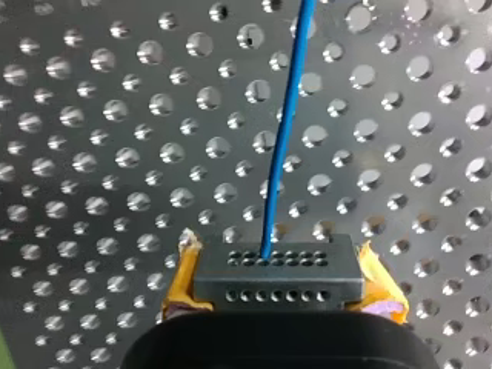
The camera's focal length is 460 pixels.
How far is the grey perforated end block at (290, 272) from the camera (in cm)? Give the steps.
Physical span ≈ 3.9 cm
Edge pixels: (196, 272), (360, 272)
Span in the image = 360 − 196 = 164 px
Distance = focal length × physical span ÷ span in the image = 460 × 3.9 ÷ 164 = 10.9 cm
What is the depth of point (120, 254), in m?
0.21
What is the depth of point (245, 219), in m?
0.20
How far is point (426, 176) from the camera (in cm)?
18.1
